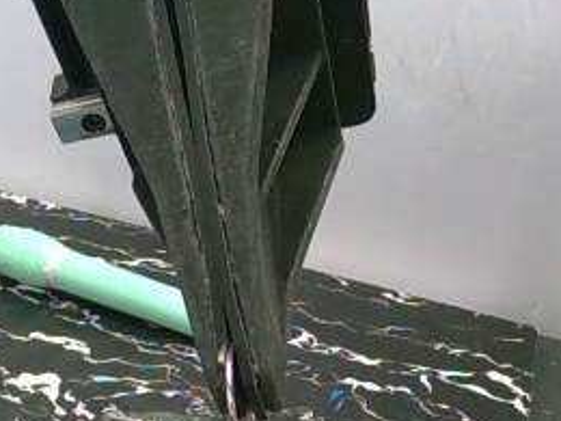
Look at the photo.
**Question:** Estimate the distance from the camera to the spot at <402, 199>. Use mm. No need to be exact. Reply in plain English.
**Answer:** The spot at <402, 199> appears at a camera distance of 781 millimetres.

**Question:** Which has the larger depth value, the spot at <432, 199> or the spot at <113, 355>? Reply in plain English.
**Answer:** In this photo, of the spot at <432, 199> and the spot at <113, 355>, the more distant one is the spot at <432, 199>.

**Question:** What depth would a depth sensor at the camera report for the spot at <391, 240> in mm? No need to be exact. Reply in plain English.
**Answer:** Relative to the camera, the spot at <391, 240> sits at a depth of 801 millimetres.

